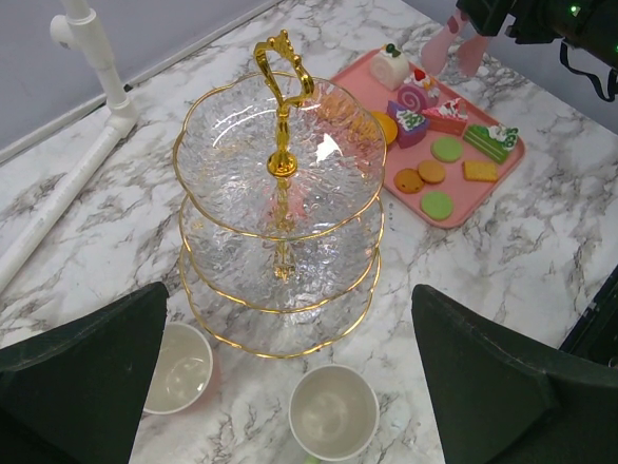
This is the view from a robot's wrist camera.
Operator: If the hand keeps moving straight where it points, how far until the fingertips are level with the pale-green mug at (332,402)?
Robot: 7.4 centimetres
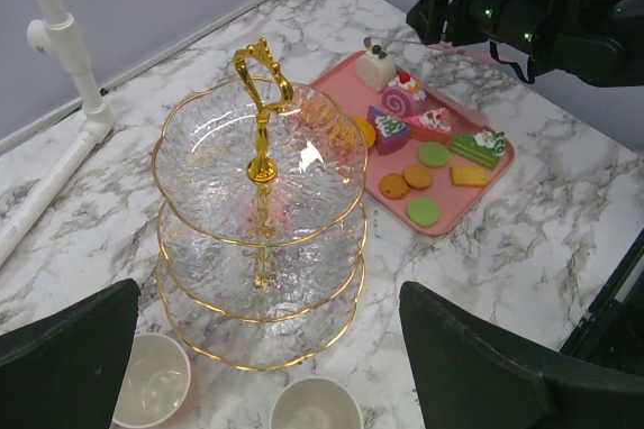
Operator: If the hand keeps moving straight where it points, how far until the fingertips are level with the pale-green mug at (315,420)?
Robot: 6.6 centimetres
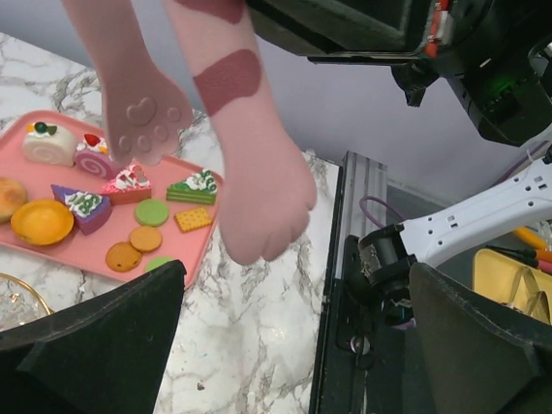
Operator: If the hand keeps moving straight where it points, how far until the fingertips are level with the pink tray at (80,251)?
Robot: 19.8 centimetres
